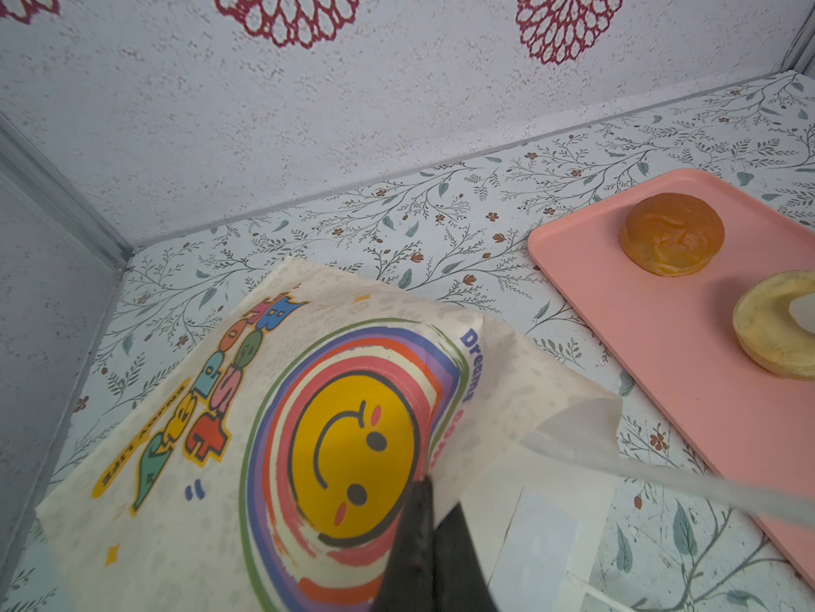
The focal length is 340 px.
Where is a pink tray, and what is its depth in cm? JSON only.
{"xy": [814, 457], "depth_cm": 25.5}
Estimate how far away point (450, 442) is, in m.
0.102
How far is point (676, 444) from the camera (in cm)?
27.4
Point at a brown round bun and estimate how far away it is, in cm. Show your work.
Pixel: (672, 236)
Endpoints: (653, 273), (691, 196)
Span in the image = sqrt((691 - 653)^2 + (273 - 196)^2) = 86 px
Physical span ≈ 8.5 cm
Distance = focal length * physical span / span in the image = 340 * 8.5 / 86 = 33.6 cm
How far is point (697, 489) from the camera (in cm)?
24.8
